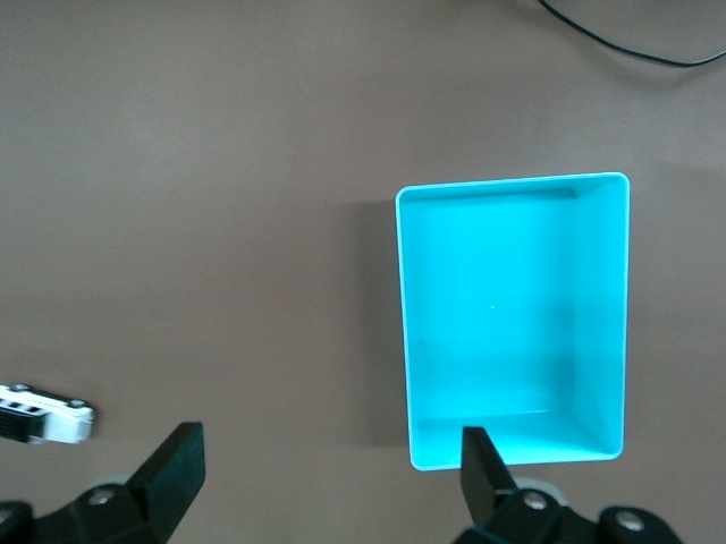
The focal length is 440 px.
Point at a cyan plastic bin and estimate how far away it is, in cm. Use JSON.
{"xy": [513, 263], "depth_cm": 56.7}
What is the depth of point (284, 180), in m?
0.557
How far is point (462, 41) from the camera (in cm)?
52.9
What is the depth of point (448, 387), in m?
0.595
